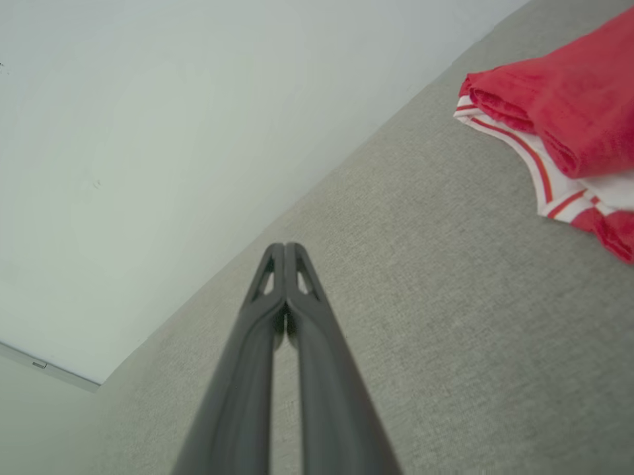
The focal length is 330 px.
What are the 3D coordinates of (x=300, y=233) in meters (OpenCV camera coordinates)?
(-0.021, -0.005, 0.392)

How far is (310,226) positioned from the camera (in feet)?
1.26

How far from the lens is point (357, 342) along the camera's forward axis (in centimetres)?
23.0

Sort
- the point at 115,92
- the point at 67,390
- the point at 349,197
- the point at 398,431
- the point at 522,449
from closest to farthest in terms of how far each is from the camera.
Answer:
the point at 522,449
the point at 398,431
the point at 349,197
the point at 115,92
the point at 67,390

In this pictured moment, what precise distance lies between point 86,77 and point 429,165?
0.58 metres

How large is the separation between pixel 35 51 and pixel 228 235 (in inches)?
18.68

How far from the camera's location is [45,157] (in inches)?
22.43

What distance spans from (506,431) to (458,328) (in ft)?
0.18

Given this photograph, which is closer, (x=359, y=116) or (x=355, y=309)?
(x=355, y=309)

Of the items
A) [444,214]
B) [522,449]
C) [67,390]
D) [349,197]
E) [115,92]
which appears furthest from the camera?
[67,390]

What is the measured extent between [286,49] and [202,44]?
0.14 meters

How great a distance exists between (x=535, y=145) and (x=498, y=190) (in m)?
0.03

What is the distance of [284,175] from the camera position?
655 mm

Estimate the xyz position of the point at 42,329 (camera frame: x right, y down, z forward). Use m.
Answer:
(-0.768, 0.260, 0.818)

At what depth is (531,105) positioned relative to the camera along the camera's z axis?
0.20 m

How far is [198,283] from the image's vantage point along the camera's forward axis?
0.78 metres

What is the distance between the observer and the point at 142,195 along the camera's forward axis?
2.104 feet

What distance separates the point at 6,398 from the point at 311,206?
1.05 meters

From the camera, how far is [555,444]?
140 millimetres

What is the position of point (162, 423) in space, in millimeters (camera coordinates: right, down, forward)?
(-172, 209, 344)

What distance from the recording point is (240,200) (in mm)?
673

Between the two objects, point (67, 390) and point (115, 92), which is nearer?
point (115, 92)

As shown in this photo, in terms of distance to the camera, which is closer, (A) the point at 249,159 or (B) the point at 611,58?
(B) the point at 611,58
